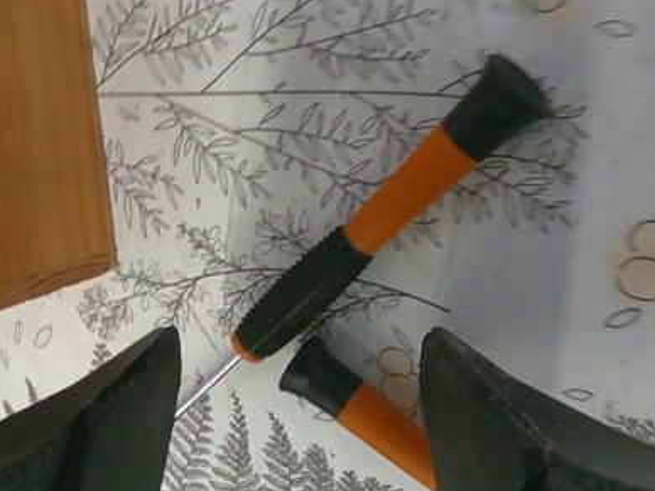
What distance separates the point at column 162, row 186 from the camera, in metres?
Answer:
The distance from the camera to the point at column 162, row 186 is 0.182 m.
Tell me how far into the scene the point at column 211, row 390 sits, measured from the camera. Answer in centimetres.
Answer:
Relative to the camera, the point at column 211, row 390 sits at a depth of 19.0 cm.
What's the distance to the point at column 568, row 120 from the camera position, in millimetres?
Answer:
From the lens, the point at column 568, row 120 is about 131 mm away.
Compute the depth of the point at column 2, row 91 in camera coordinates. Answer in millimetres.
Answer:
The point at column 2, row 91 appears at a camera distance of 159 mm.
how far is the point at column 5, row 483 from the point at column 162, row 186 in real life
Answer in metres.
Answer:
The distance of the point at column 162, row 186 from the point at column 5, row 483 is about 0.126 m.
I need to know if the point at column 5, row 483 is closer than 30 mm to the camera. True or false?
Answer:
false
